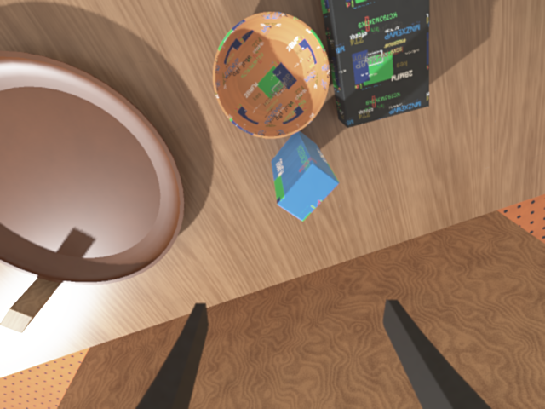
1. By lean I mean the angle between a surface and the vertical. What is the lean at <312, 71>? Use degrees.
43
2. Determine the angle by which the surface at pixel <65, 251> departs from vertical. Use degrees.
89
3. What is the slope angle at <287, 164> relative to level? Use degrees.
90
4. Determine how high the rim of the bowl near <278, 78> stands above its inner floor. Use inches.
1.1
